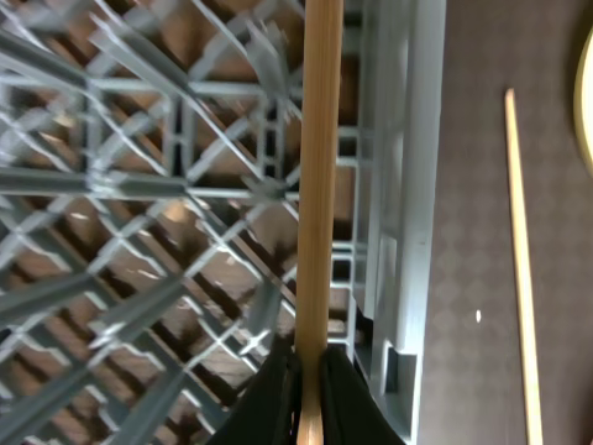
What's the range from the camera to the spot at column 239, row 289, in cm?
23.3 cm.
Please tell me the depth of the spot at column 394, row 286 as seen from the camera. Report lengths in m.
0.142 m.
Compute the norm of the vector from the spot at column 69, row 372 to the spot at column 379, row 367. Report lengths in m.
0.169 m.
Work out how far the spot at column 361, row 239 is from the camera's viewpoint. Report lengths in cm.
20.5 cm.
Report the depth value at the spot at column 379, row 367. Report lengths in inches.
6.3 in.
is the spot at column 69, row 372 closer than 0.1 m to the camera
No.
